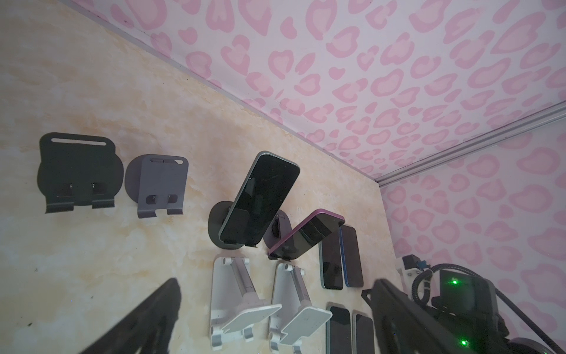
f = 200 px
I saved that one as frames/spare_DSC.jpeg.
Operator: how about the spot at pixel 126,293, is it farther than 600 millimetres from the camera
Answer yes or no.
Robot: no
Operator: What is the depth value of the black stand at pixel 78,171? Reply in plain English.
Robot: Relative to the camera, the black stand at pixel 78,171 sits at a depth of 222 millimetres.
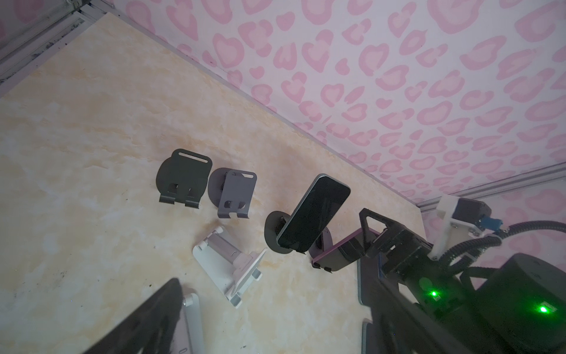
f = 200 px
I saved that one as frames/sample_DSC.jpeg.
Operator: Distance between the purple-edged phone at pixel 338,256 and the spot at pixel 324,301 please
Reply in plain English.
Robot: The distance from the purple-edged phone at pixel 338,256 to the spot at pixel 324,301 is 101 millimetres.
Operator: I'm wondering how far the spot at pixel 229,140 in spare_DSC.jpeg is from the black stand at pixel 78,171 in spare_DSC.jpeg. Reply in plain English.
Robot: A string stretched from the black stand at pixel 78,171 in spare_DSC.jpeg to the spot at pixel 229,140 in spare_DSC.jpeg would measure 254 millimetres.
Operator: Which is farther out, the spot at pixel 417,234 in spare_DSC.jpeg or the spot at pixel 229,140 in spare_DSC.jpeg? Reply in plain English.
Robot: Measured from the camera, the farther of the spot at pixel 417,234 in spare_DSC.jpeg and the spot at pixel 229,140 in spare_DSC.jpeg is the spot at pixel 417,234 in spare_DSC.jpeg.
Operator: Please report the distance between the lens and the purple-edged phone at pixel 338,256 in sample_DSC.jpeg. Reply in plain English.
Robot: The purple-edged phone at pixel 338,256 in sample_DSC.jpeg appears at a camera distance of 402 millimetres.
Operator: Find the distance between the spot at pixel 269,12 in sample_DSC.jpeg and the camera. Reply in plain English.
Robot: From where the picture was taken, the spot at pixel 269,12 in sample_DSC.jpeg is about 390 millimetres away.
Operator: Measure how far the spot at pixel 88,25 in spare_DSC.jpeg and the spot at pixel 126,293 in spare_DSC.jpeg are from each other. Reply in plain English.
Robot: The distance of the spot at pixel 88,25 in spare_DSC.jpeg from the spot at pixel 126,293 in spare_DSC.jpeg is about 414 millimetres.
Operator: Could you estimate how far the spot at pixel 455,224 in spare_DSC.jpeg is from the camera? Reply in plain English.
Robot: The spot at pixel 455,224 in spare_DSC.jpeg has a depth from the camera of 642 millimetres.
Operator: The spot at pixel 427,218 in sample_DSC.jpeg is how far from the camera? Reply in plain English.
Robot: Along the camera's viewing axis, the spot at pixel 427,218 in sample_DSC.jpeg is 818 millimetres out.
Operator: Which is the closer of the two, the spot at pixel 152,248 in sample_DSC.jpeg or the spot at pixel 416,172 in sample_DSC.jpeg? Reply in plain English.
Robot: Looking at the spot at pixel 152,248 in sample_DSC.jpeg and the spot at pixel 416,172 in sample_DSC.jpeg, the camera sits closer to the spot at pixel 152,248 in sample_DSC.jpeg.
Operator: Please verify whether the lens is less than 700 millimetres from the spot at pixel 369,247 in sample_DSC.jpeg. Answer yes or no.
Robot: yes
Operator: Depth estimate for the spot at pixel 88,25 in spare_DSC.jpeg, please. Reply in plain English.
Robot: The distance from the camera to the spot at pixel 88,25 in spare_DSC.jpeg comes out to 339 millimetres.
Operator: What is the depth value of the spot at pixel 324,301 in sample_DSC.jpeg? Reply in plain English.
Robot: Judging by eye, the spot at pixel 324,301 in sample_DSC.jpeg is 420 millimetres from the camera.
